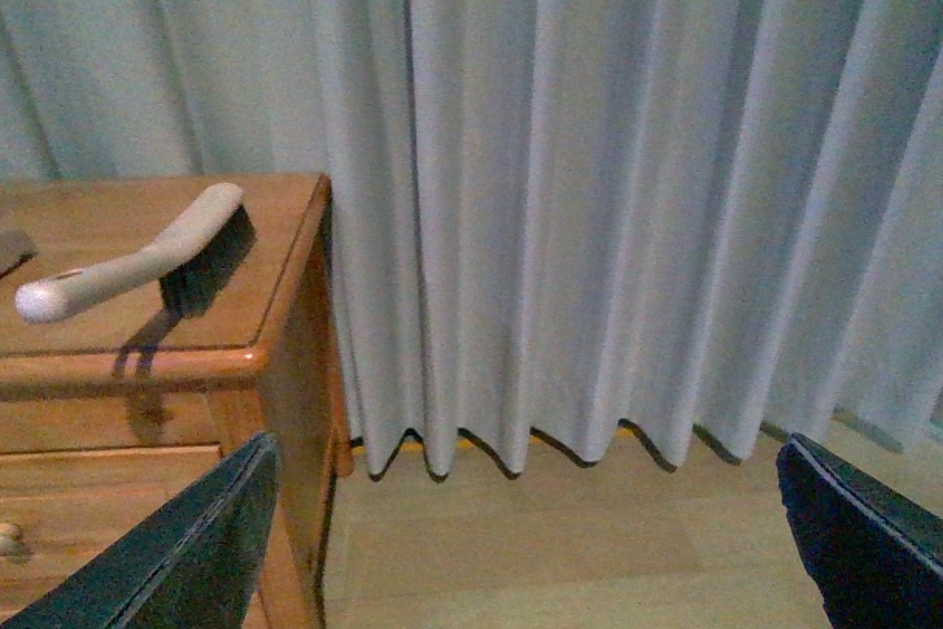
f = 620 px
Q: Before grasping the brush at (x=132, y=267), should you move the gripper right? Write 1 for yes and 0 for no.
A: 0
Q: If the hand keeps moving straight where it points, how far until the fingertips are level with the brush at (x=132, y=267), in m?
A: The brush at (x=132, y=267) is 0.293 metres ahead.
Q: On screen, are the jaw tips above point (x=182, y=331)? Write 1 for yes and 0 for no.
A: 0.
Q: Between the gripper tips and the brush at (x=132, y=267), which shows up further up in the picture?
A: In the picture, the brush at (x=132, y=267) appears further up.
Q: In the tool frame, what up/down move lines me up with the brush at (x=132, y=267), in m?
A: It's 0.105 metres down.
